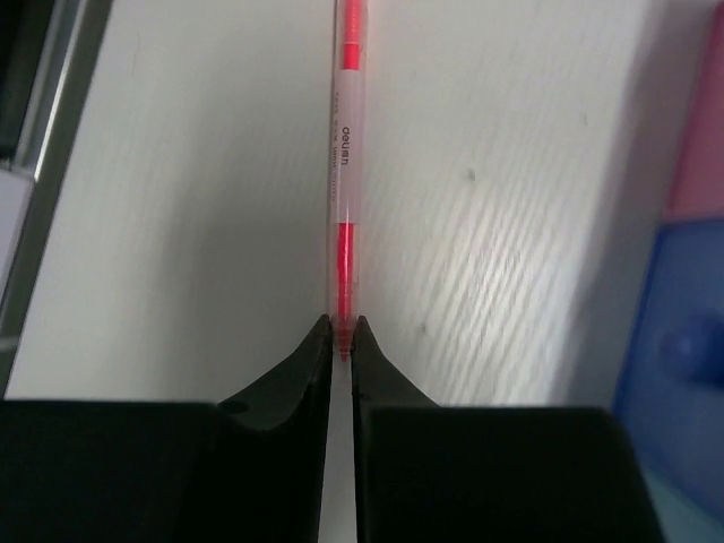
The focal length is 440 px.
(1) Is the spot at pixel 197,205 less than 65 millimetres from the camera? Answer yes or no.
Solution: no
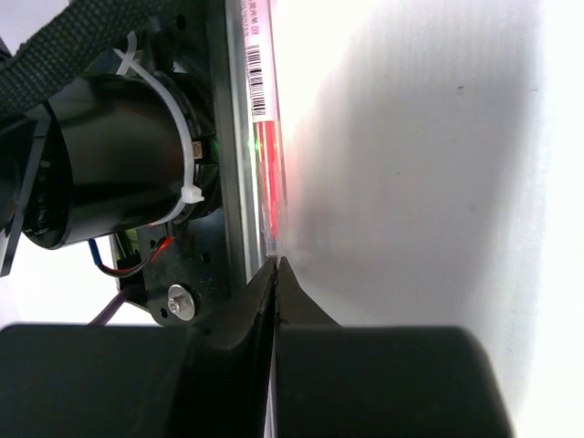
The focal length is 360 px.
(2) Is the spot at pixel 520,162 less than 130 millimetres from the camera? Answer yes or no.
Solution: yes
